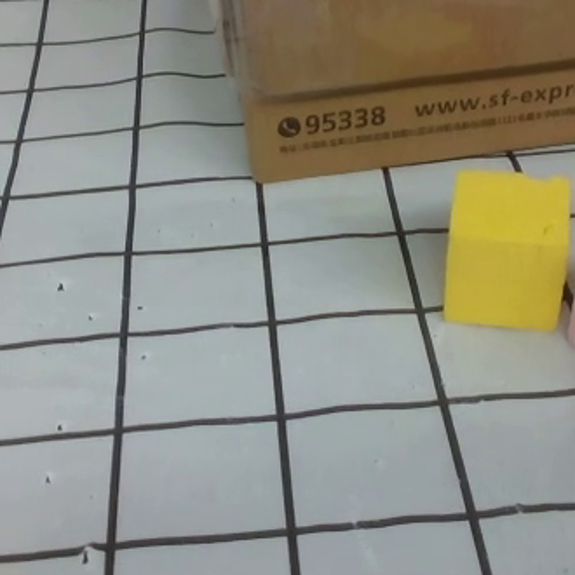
Prompt: I need the width of the yellow cube. (Unit: m) A rough figure will do.
Response: About 0.04 meters

